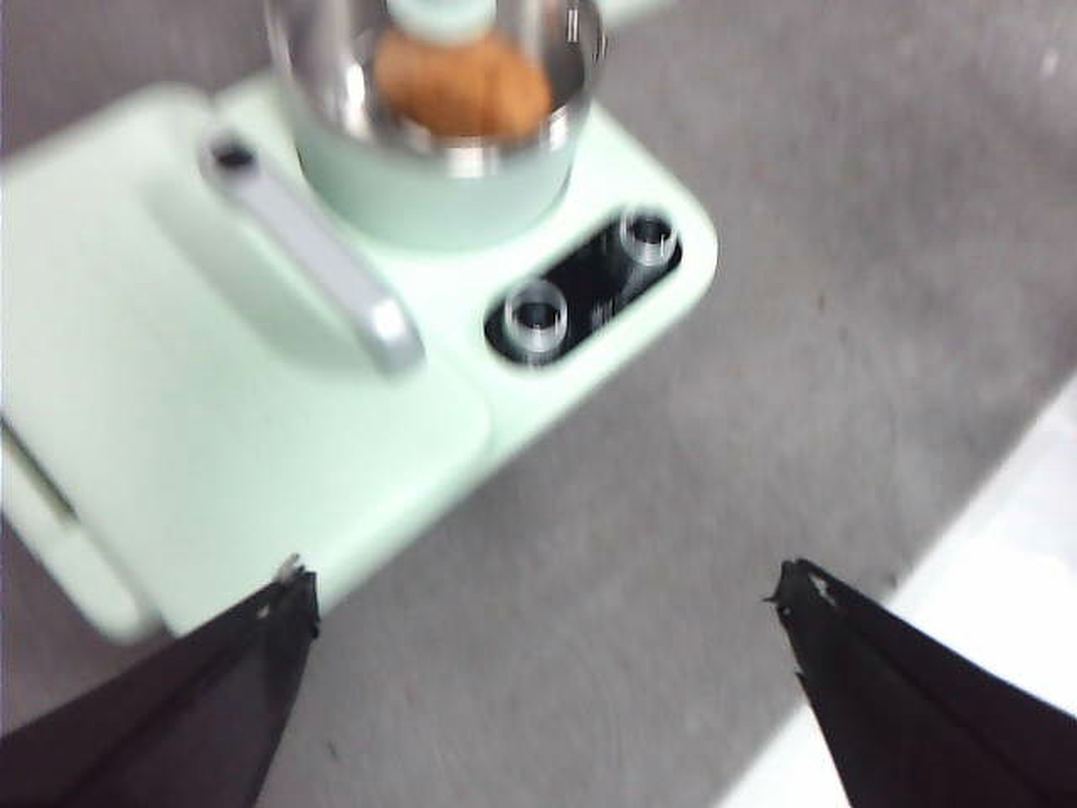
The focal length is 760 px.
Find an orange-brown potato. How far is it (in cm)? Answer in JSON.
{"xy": [468, 91], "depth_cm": 36.1}
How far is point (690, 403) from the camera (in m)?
0.47
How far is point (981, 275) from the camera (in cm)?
53.8
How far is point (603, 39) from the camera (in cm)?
36.9
